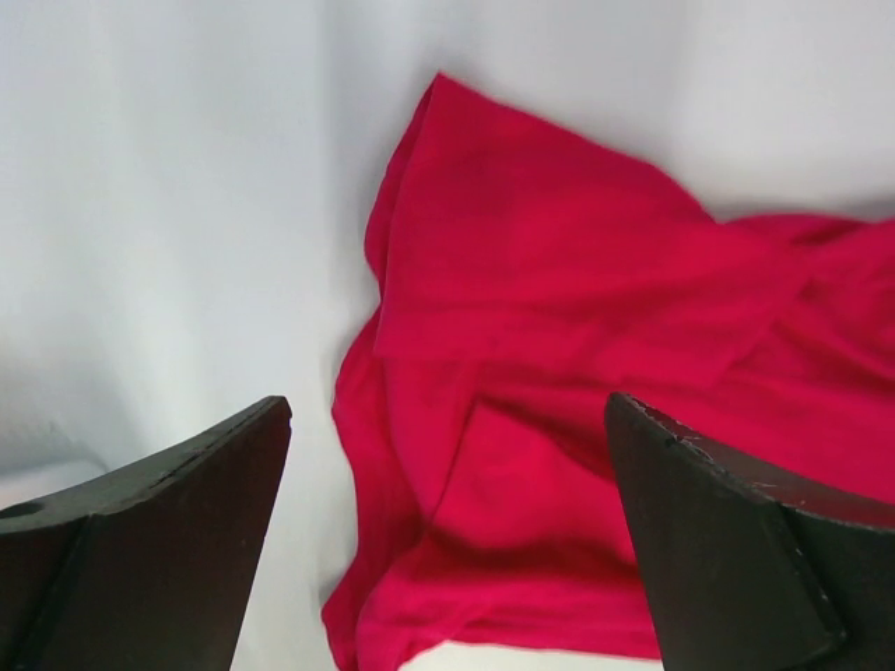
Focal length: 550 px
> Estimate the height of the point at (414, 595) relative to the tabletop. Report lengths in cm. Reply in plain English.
It's 4 centimetres up.
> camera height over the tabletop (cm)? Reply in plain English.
It's 26 centimetres up.
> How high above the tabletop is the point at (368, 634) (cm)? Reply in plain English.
It's 4 centimetres up.
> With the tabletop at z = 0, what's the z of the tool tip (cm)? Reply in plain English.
The tips are 12 centimetres up.
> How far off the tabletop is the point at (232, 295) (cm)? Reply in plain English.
It's 0 centimetres up.
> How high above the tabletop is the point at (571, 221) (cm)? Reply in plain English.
It's 2 centimetres up.
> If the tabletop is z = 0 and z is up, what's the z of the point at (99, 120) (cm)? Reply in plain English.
It's 0 centimetres up.
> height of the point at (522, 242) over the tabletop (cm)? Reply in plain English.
Its height is 2 centimetres.
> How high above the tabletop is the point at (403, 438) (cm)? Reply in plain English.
It's 2 centimetres up.
